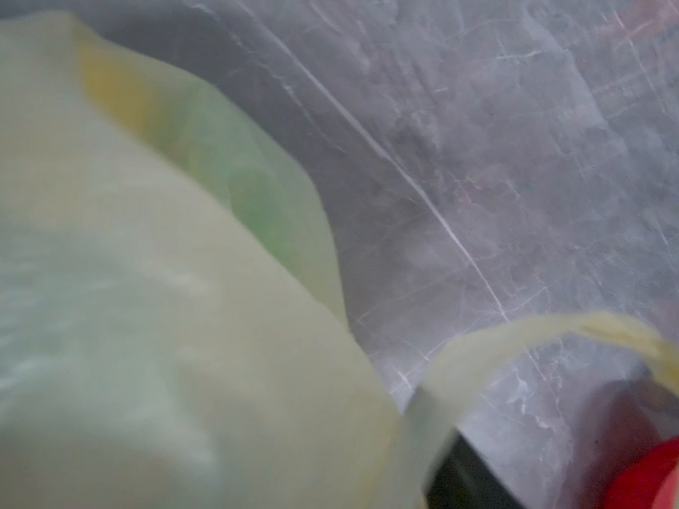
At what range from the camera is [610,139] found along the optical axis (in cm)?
26.7

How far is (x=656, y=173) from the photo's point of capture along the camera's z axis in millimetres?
289

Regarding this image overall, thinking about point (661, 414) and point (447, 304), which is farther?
point (661, 414)

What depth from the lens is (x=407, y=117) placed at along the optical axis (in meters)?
0.20

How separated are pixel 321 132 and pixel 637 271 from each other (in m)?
0.33

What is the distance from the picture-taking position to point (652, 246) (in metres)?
0.29

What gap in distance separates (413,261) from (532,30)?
20.9 centimetres

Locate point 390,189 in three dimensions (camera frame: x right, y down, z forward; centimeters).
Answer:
(3.6, -4.2, 19.8)

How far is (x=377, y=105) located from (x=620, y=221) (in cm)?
26.1

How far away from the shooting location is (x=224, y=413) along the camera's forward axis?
13.0cm

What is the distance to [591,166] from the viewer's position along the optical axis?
0.852ft

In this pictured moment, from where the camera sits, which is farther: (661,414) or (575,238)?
(661,414)

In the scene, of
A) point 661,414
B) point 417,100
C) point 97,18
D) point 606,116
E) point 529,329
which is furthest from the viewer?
point 661,414

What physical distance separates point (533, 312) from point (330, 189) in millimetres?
195

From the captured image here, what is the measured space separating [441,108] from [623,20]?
0.23 m

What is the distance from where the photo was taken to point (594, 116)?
260 millimetres

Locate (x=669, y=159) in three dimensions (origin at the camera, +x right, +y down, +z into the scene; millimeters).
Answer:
(336, -91, 296)

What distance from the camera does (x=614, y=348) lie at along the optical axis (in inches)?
10.85

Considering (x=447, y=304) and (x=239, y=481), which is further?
(x=447, y=304)

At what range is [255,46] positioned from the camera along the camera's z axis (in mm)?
167

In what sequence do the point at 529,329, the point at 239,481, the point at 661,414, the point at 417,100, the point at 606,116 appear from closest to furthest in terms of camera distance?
the point at 239,481, the point at 417,100, the point at 529,329, the point at 606,116, the point at 661,414

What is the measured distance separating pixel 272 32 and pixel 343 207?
4.26 inches

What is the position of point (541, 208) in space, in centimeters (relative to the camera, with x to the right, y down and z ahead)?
(16.8, -3.6, 24.2)
